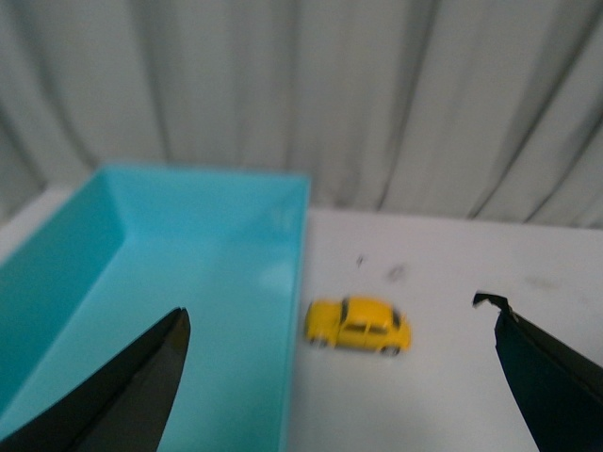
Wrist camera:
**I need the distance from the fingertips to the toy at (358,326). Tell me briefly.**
Distance is 10.5 inches.

